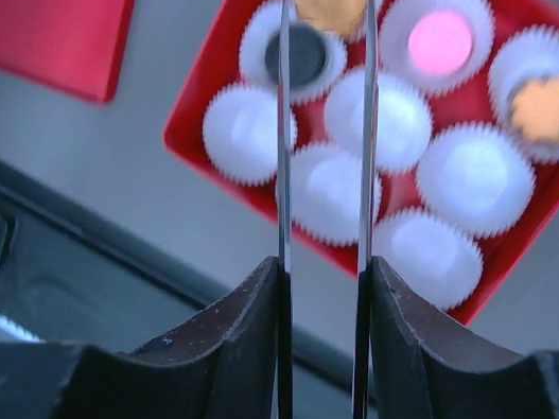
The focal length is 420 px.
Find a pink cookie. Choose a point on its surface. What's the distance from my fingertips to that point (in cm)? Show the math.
Where the fingertips would meet: pixel (325, 263), depth ≈ 14.9 cm
Pink cookie: pixel (440, 38), depth ≈ 28.9 cm
Forward = object depth - fingertip depth = 28.9 - 14.9 = 14.0 cm
Right of the fingertips ≈ 7.7 cm
Down from the fingertips ≈ -13.8 cm
Straight-line distance = sqrt(forward^2 + right^2 + down^2) = sqrt(14.0^2 + 7.7^2 + (-13.8)^2) = 21.1 cm
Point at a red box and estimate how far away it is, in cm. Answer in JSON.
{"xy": [519, 6], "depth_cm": 25.1}
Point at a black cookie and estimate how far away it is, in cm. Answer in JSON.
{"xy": [307, 44], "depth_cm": 30.6}
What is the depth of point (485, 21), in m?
0.266
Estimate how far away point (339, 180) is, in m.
0.311
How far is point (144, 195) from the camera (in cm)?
37.7
